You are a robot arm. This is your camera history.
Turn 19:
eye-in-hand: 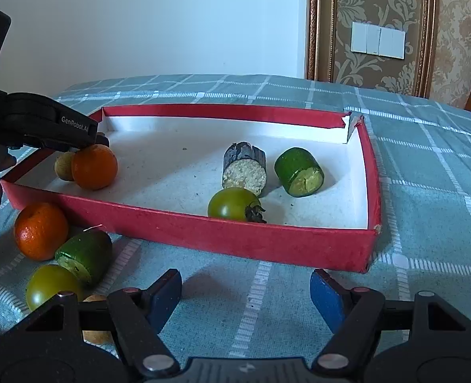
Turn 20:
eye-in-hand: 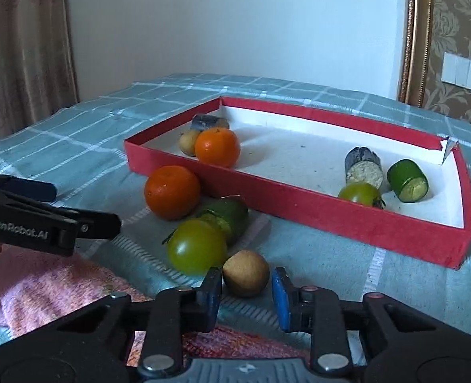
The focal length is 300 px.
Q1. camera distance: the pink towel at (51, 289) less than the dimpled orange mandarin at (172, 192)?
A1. yes

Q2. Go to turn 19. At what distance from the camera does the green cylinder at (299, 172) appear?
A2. 213 mm

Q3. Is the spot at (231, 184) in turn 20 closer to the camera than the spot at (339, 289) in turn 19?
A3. no

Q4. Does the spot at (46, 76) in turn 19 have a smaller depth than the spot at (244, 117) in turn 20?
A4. no

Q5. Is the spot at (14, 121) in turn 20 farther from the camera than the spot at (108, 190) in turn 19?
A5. yes

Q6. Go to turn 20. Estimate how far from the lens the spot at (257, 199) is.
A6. 220 mm

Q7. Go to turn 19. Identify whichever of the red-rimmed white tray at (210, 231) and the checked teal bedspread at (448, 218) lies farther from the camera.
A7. the checked teal bedspread

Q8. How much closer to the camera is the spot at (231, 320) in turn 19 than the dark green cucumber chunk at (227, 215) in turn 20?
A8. 43 mm

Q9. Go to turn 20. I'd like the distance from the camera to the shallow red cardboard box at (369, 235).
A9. 186 mm

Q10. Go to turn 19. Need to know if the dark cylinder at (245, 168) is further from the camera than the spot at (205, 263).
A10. yes

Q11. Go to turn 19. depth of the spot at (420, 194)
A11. 232 mm

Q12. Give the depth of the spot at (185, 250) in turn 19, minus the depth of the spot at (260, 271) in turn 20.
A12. 46 mm

